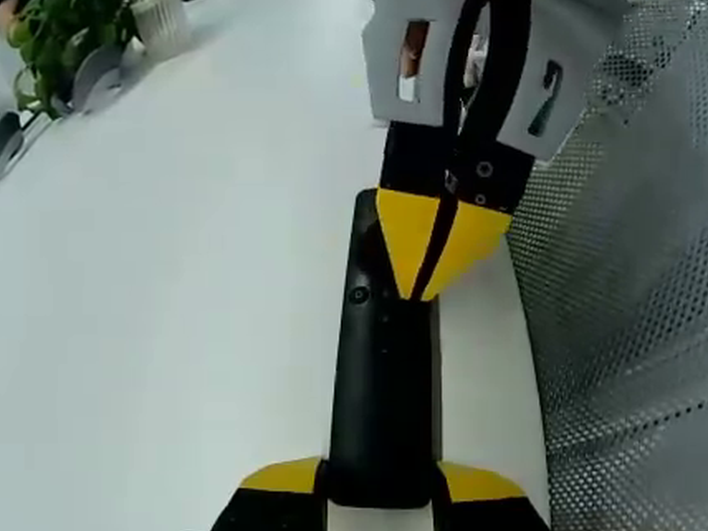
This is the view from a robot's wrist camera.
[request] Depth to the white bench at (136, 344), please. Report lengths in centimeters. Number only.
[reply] 16
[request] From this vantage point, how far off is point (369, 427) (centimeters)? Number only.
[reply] 12
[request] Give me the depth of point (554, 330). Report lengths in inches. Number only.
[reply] 5
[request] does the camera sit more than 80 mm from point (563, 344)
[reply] yes
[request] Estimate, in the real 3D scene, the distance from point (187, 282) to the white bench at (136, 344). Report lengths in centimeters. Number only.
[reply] 5
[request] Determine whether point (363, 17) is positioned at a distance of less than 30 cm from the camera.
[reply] no
